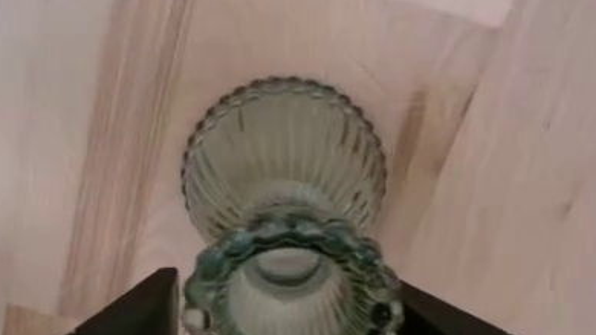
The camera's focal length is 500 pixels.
Estimate how far from the lens the spot at (340, 147) is.
A. 152 mm
B. 30 mm
C. 52 mm
D. 89 mm
A
distance from camera to the spot at (171, 242)?
A. 43 mm
B. 21 mm
C. 177 mm
D. 87 mm
C
How do the spot at (443, 121) and the spot at (309, 282) compare, which is closer to the camera?
A. the spot at (443, 121)
B. the spot at (309, 282)
B
